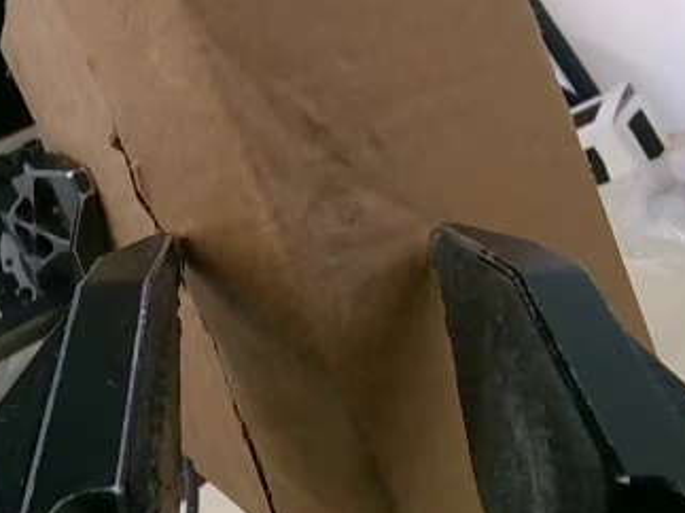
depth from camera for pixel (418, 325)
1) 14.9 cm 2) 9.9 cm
2
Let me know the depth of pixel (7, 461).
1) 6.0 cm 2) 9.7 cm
1
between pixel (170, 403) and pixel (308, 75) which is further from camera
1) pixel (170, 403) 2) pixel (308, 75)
2
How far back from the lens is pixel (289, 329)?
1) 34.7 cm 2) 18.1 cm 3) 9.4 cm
3
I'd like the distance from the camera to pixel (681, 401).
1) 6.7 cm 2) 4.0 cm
1
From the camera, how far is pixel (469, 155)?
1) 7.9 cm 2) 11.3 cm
2
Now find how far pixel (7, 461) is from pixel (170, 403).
1.8 cm
